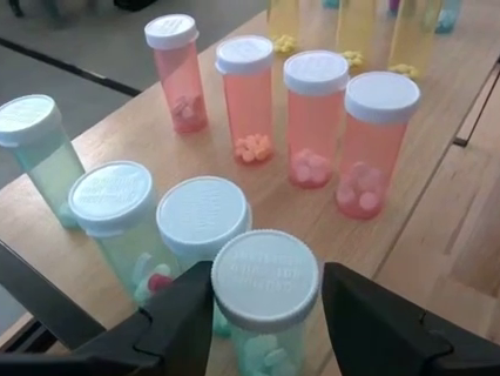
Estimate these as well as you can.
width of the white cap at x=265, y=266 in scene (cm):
2.6
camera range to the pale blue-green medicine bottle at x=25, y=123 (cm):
14.6
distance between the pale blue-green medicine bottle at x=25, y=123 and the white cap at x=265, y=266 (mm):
114
